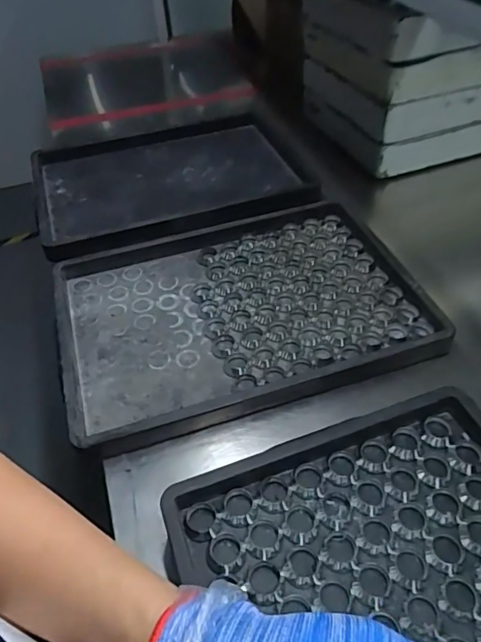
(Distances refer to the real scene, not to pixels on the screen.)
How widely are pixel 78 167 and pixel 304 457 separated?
0.930 meters

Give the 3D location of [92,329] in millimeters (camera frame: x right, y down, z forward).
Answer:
(-235, 14, 785)

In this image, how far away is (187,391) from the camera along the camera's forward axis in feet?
2.279

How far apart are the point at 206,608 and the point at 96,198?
1.043m

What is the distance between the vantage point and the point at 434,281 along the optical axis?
43.57 inches

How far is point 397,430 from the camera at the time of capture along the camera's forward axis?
1.948ft

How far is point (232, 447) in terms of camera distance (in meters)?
0.642

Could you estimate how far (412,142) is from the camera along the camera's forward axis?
107.6 centimetres

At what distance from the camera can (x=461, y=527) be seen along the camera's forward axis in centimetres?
51.9

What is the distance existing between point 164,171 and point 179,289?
421 millimetres

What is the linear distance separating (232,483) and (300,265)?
0.447 meters

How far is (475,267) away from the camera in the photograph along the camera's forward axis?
1.331 metres

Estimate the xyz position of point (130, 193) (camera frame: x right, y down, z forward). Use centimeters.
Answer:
(-25.1, -29.3, 113.4)

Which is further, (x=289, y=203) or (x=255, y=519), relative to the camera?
(x=289, y=203)

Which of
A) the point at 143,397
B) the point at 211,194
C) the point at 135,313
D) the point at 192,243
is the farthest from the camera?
the point at 211,194

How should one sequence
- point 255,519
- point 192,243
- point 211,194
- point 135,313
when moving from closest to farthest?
point 255,519, point 135,313, point 192,243, point 211,194

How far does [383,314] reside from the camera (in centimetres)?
78.5

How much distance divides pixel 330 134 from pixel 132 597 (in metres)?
1.139

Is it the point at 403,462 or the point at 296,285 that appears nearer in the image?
the point at 403,462

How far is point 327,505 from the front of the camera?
1.762 feet

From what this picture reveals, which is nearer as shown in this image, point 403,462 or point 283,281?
point 403,462

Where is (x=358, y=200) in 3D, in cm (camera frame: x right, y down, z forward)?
(26.1, -26.6, 109.5)

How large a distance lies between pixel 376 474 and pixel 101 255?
58.8 centimetres
